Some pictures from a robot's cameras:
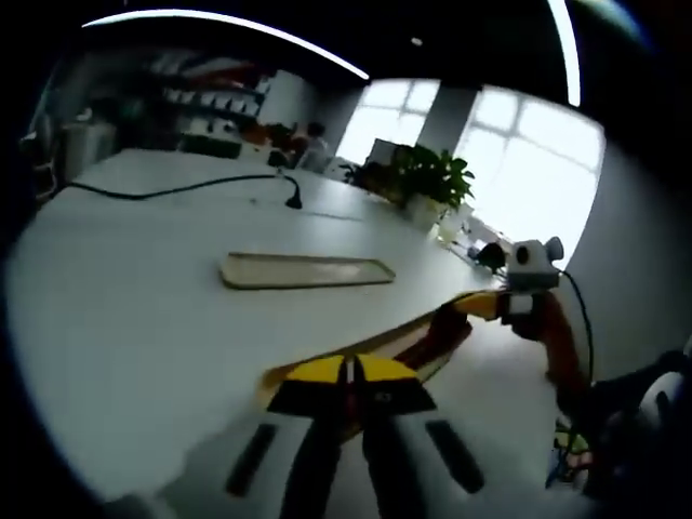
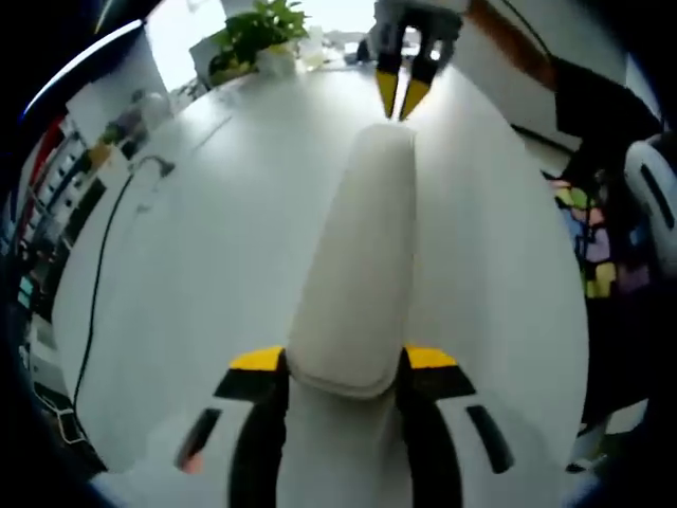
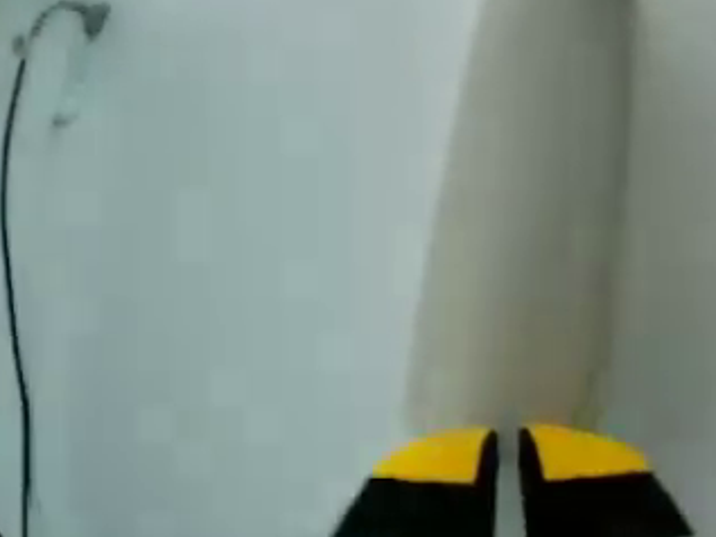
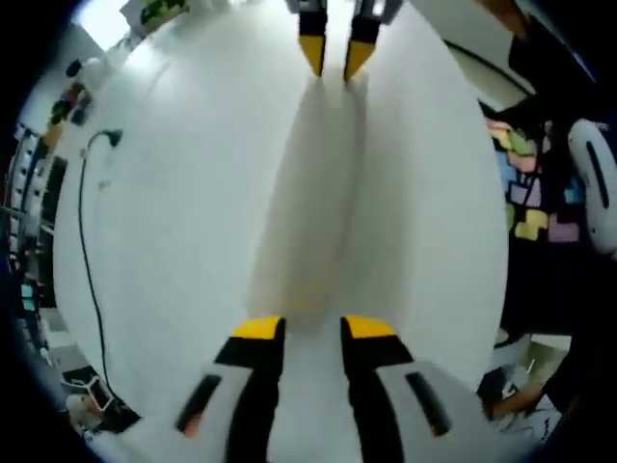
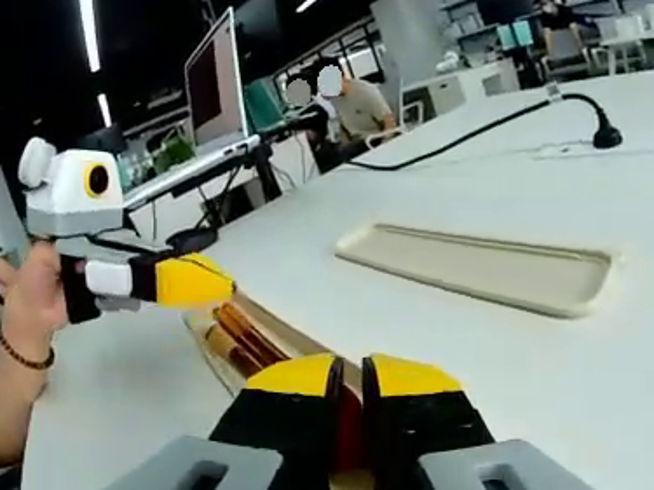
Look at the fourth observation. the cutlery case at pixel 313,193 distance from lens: 15 centimeters
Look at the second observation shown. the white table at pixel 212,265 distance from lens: 17 centimeters
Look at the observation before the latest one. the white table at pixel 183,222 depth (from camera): 17 centimeters
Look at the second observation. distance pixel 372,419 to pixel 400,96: 46 centimeters
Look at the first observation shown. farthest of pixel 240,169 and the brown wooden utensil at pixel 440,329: pixel 240,169
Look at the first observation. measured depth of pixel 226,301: 16 centimeters
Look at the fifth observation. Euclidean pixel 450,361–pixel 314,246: 24 centimeters
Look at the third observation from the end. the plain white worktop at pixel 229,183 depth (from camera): 22 centimeters
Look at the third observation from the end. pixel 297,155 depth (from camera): 21 centimeters
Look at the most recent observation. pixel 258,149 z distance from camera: 62 centimeters
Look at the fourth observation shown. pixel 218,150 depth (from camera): 18 centimeters
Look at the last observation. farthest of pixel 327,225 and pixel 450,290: pixel 327,225
